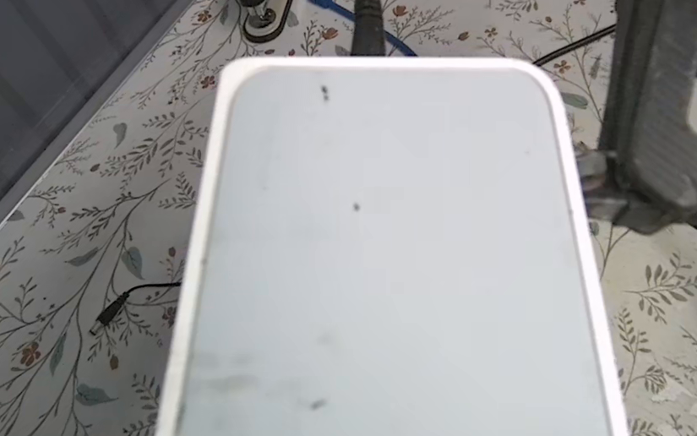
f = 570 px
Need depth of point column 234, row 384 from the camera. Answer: Roughly 91 millimeters.
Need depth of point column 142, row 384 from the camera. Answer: Roughly 425 millimeters.
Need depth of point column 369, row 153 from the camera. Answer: Roughly 107 millimeters.
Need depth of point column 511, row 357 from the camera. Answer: Roughly 91 millimeters.
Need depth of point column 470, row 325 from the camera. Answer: Roughly 93 millimeters.
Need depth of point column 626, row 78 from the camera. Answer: Roughly 119 millimeters.
